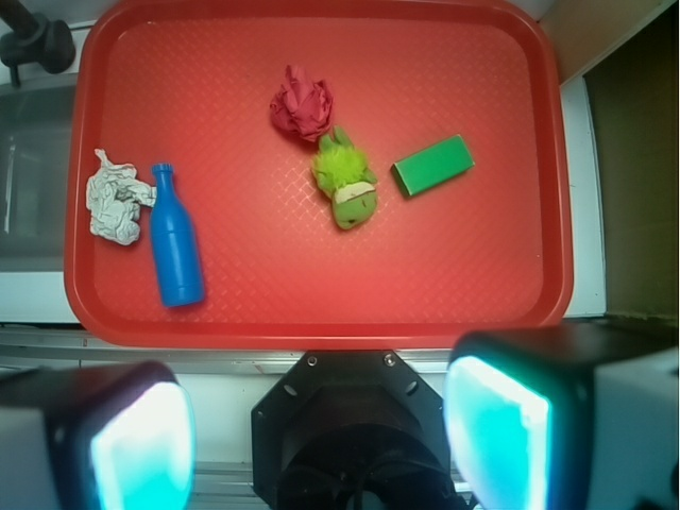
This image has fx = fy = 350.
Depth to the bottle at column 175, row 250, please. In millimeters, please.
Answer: 258 mm
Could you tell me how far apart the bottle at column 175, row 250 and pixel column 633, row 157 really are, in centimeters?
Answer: 37.7 cm
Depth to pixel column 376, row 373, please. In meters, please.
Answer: 0.263 m
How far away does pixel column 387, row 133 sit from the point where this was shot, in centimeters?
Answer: 29.4 cm
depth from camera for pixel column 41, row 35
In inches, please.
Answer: 10.4 in
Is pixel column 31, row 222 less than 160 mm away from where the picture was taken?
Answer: No
